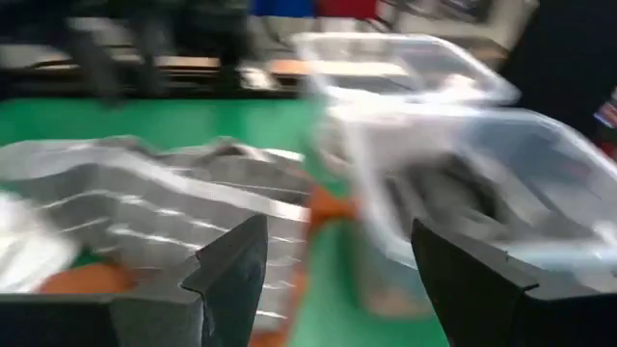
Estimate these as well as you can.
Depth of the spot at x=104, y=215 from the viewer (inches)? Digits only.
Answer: 10.9
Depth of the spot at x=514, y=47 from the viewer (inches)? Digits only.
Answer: 62.1
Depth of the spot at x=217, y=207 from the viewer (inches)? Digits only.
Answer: 12.8
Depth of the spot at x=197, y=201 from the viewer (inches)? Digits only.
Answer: 12.5
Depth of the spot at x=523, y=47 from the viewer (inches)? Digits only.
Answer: 61.1
